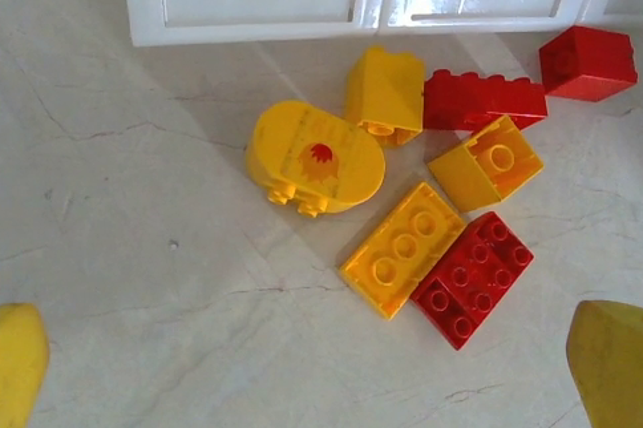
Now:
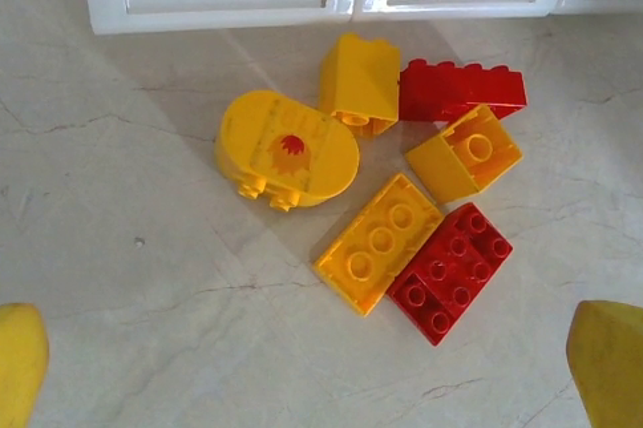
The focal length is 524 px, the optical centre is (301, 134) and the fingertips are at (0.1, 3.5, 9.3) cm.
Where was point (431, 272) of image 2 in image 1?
[454, 278]
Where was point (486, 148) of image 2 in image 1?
[508, 158]
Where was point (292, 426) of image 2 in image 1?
[319, 425]
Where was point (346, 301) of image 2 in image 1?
[371, 304]
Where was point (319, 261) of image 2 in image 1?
[345, 265]
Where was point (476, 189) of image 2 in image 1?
[498, 198]
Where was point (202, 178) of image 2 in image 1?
[234, 184]
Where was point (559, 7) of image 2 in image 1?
[579, 21]
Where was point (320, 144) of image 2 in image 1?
[348, 152]
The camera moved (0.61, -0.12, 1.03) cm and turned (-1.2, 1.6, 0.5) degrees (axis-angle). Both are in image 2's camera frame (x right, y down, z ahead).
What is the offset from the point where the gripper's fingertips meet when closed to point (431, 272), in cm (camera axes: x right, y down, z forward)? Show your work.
Match in image 1: (454, 278)
Lens distortion: small
Without the rotation = (454, 278) rotated by (1.2, -1.6, -0.5) degrees = (439, 264)
Shift in x = 439 − 431 = 8 px, too small to triangulate
Depth by eye ≈ 23.9 cm
Right of the camera = (x − centre x) × depth ÷ focal length = (431 − 301) × 23.9 ÷ 524 = 5.9 cm
Down from the camera = (y − centre y) × depth ÷ focal length = (272 − 134) × 23.9 ÷ 524 = 6.3 cm
From the fingertips = (right, down, depth) − fingertips = (5.9, 6.3, 23.9) − (0.1, 3.5, 9.3) = (5.8, 2.8, 14.6) cm
Would the fingertips close on that exact spot? no
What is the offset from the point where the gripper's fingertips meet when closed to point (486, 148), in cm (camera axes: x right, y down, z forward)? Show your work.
Match in image 1: (508, 158)
Lens distortion: small
Without the rotation = (508, 158) rotated by (1.2, -1.6, -0.5) degrees = (491, 145)
Shift in x = 491 − 486 = 5 px, too small to triangulate
Depth by eye ≈ 24.3 cm
Right of the camera = (x − centre x) × depth ÷ focal length = (486 − 301) × 24.3 ÷ 524 = 8.6 cm
Down from the camera = (y − centre y) × depth ÷ focal length = (148 − 134) × 24.3 ÷ 524 = 0.6 cm
From the fingertips = (right, down, depth) − fingertips = (8.6, 0.6, 24.3) − (0.1, 3.5, 9.3) = (8.5, -2.9, 15.0) cm
Would the fingertips close on that exact spot? no
